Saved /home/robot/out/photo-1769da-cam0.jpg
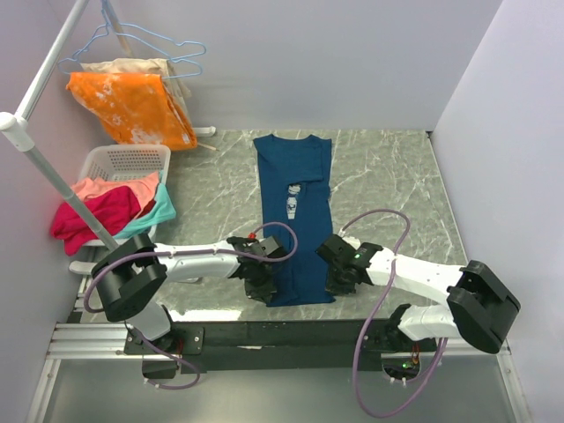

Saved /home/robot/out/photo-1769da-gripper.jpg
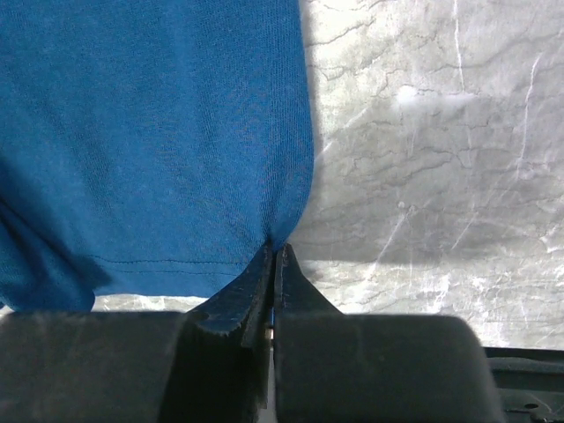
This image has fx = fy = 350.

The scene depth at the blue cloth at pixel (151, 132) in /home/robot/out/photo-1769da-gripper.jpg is 12.5 cm.
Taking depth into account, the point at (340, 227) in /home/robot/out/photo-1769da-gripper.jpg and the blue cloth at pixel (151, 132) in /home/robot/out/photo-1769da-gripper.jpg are 8.0 cm apart.
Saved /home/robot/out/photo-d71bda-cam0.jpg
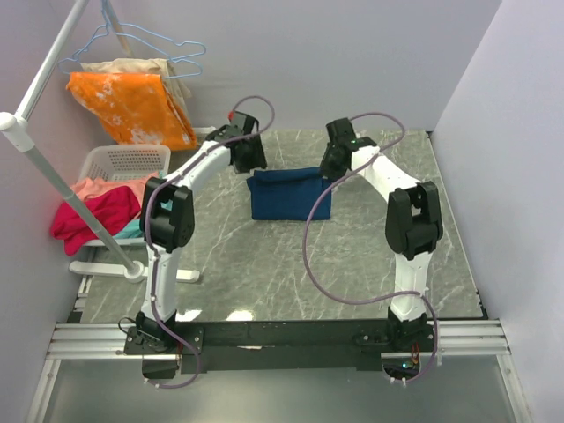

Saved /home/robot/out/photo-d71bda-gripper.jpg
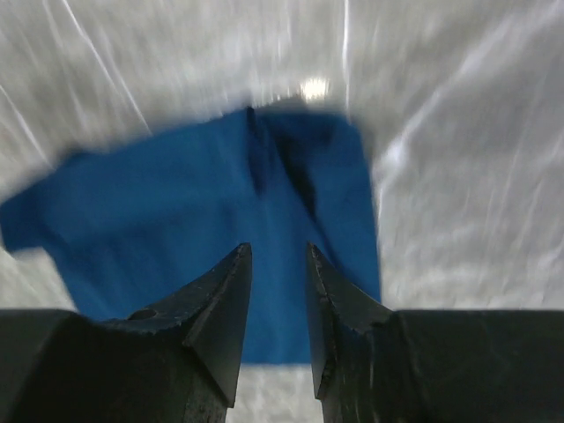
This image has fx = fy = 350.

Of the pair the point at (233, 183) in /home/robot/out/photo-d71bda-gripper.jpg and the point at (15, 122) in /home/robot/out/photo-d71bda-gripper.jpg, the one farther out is the point at (15, 122) in /home/robot/out/photo-d71bda-gripper.jpg.
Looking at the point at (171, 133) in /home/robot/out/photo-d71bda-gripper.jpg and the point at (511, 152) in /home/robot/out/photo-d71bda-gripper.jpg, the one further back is the point at (171, 133) in /home/robot/out/photo-d71bda-gripper.jpg.
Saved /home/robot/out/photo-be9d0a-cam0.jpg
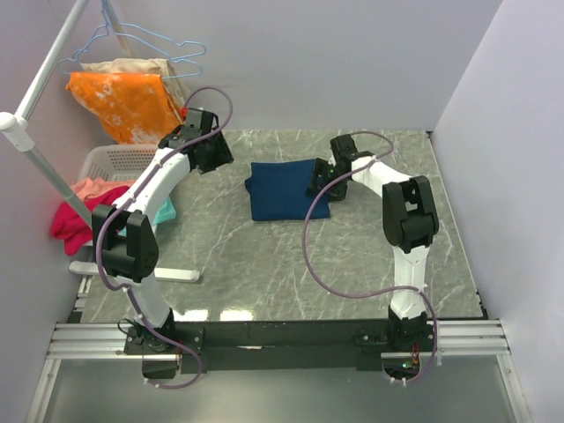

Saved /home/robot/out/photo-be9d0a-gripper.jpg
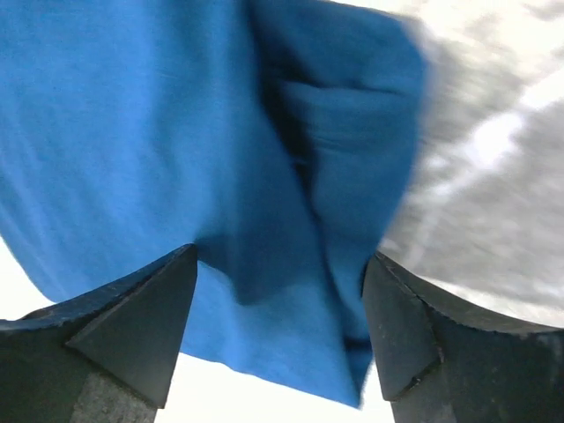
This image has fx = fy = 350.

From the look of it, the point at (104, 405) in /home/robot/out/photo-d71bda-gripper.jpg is 4.3 cm from the camera.
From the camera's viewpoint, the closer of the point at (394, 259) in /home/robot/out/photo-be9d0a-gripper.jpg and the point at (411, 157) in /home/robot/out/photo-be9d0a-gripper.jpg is the point at (411, 157) in /home/robot/out/photo-be9d0a-gripper.jpg.
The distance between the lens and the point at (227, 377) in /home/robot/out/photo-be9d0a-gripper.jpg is 26.3 cm.
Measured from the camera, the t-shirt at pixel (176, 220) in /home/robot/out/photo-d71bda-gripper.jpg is 23.2 cm away.
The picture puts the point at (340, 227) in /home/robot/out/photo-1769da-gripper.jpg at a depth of 13.9 cm.
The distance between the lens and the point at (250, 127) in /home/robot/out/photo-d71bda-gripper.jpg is 20.4 cm.
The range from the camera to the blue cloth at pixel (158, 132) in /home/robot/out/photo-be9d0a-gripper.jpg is 11.4 cm.
